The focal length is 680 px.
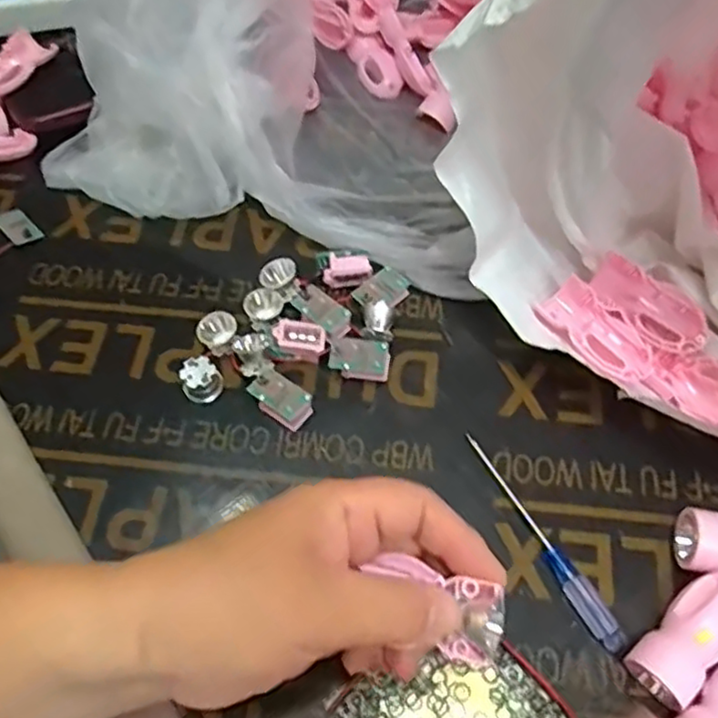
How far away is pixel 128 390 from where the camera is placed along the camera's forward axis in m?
0.399

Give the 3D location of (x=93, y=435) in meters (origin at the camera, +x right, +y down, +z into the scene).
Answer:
(-0.150, 0.044, 0.386)

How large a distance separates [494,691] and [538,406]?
15.3 cm

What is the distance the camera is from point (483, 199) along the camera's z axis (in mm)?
356

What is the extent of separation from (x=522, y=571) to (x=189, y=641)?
0.601ft

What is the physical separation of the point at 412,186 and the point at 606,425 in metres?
0.205

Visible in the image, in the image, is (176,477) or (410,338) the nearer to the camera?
(176,477)

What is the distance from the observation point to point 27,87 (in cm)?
49.2

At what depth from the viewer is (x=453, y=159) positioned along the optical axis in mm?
337

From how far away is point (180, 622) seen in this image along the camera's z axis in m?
0.231

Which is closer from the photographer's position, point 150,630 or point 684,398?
point 150,630

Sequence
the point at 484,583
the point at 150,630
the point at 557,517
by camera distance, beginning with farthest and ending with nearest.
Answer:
the point at 557,517
the point at 484,583
the point at 150,630

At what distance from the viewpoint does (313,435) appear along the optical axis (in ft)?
1.260

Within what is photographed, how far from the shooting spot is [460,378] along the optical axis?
400 mm

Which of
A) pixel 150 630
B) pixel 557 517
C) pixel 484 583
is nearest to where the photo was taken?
pixel 150 630

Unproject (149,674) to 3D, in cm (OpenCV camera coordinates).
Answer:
(-7.3, 11.0, 23.8)

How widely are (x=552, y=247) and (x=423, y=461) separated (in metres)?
0.140

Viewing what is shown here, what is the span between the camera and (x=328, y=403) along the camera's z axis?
39.5 centimetres

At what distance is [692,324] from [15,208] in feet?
1.426

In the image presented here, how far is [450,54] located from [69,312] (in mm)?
277

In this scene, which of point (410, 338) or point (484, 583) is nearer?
point (484, 583)

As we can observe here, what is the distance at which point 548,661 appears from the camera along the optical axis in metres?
0.328

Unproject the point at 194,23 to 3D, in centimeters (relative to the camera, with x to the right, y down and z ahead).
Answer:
(-10.4, -21.3, 43.2)
